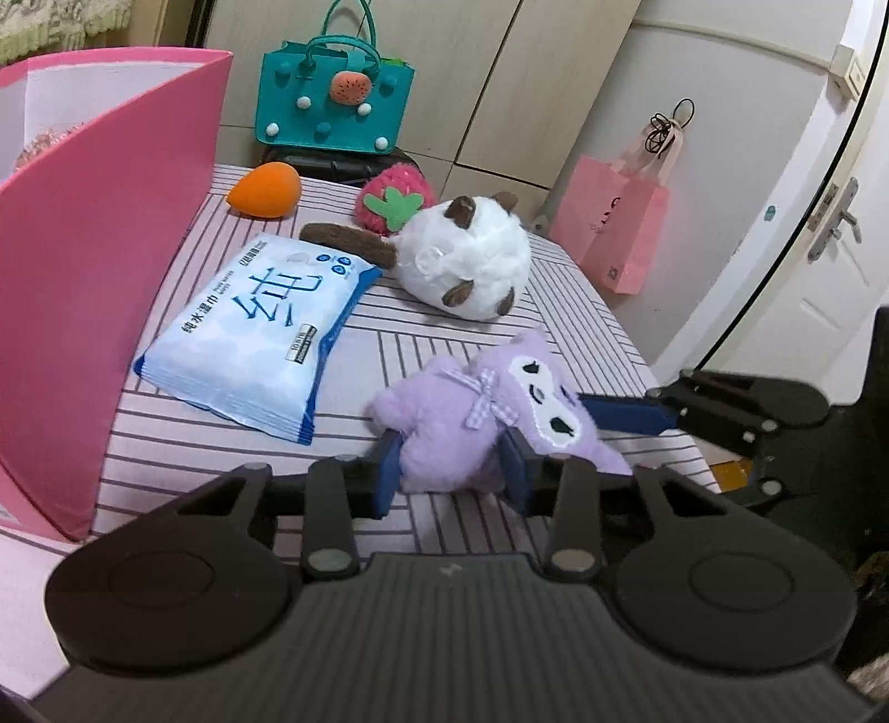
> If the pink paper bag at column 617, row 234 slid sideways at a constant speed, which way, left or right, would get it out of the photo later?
left
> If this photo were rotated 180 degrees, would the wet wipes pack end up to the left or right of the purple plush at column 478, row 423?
right
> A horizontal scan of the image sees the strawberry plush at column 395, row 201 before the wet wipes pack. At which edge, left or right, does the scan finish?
left
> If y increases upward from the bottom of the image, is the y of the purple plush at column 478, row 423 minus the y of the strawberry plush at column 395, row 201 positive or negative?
negative
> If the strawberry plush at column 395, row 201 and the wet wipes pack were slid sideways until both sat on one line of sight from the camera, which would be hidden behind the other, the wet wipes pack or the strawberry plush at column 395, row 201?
the strawberry plush
